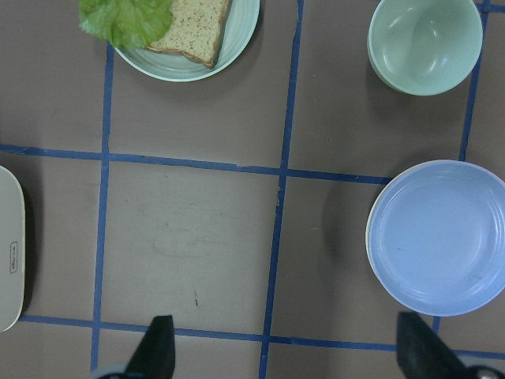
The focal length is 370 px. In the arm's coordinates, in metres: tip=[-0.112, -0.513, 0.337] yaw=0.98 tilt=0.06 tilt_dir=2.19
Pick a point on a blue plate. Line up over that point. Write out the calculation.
Blue plate: at (435, 227)
Where the gripper would land: (260, 217)
Gap right in the image ≈ 0.241 m
Gap up in the image ≈ -0.016 m
Image right, in the arm's axes = (cos(yaw), sin(yaw)) = (cos(0.98), sin(0.98)) = (0.557, 0.830)
Image up, in the arm's axes = (-sin(yaw), cos(yaw)) = (-0.830, 0.557)
Move = gap right × image right + gap up × image up = 0.241 × (0.557, 0.830) + (-0.016) × (-0.830, 0.557) = (0.148, 0.191) m
Target = tip + move = (-0.112, -0.513) + (0.148, 0.191) = (0.036, -0.322) m
Length of the move = √(0.148² + 0.191²) = 0.242 m
Already lined up (within 0.02 m)? 0.242 ≥ 0.02, so no
